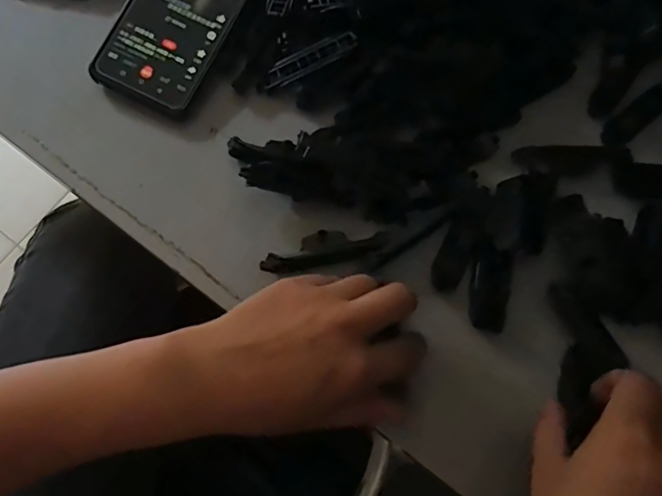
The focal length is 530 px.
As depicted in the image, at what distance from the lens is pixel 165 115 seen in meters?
0.362

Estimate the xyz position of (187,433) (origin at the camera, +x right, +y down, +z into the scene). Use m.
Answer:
(-0.072, 0.092, 0.265)

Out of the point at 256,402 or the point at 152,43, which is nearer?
the point at 256,402

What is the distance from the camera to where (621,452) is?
263mm

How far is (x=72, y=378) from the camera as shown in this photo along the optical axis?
26.0 cm

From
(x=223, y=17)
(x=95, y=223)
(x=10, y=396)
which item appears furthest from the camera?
(x=95, y=223)

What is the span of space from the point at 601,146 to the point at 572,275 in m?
0.107

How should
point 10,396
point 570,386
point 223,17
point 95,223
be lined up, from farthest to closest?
point 95,223 → point 223,17 → point 570,386 → point 10,396

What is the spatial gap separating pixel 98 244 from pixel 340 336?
0.300m

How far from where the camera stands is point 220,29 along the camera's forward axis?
372mm

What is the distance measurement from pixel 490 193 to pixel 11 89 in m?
0.354

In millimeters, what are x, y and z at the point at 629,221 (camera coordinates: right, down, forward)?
(200, -19, 381)

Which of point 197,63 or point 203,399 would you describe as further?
point 197,63

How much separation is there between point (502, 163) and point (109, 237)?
0.341 m

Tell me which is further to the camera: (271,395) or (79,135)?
(79,135)

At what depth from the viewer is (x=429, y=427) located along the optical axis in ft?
1.067

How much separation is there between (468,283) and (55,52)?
34.1 cm

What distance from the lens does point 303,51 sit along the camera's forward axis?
1.230 ft

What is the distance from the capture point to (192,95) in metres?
0.367

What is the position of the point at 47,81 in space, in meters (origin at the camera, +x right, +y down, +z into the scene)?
(-0.209, -0.123, 0.363)

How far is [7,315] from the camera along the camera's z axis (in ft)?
1.453

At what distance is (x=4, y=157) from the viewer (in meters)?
0.938

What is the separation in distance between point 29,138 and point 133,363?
0.196 metres
